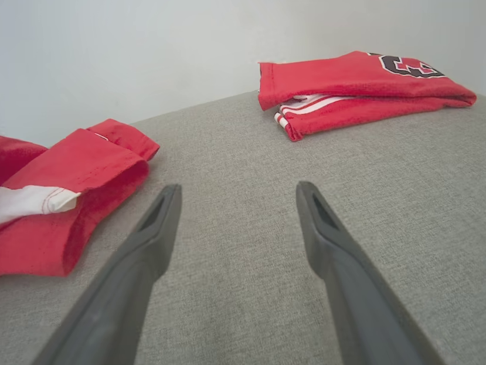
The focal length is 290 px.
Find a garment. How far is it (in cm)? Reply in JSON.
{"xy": [359, 87], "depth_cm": 29.8}
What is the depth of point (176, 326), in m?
0.16
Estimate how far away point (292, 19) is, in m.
0.56
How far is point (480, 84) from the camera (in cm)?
70.4
